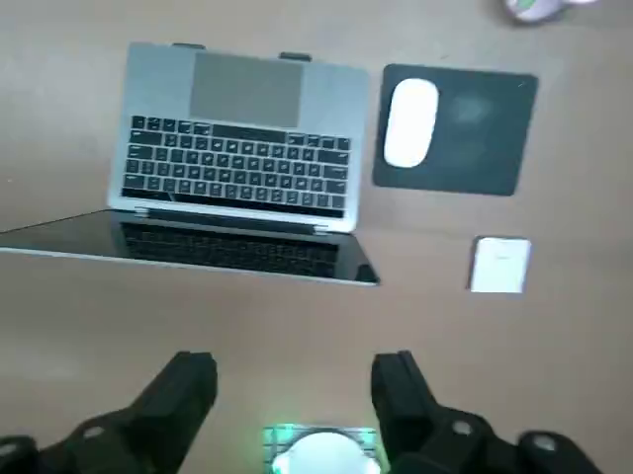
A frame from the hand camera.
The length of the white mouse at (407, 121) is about 4.5 inches.
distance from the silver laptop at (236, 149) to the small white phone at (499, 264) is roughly 16.0 inches
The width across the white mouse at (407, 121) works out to 2.4 inches.
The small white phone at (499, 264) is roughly 3.3 inches across.
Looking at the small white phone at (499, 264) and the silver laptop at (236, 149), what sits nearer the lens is the silver laptop.
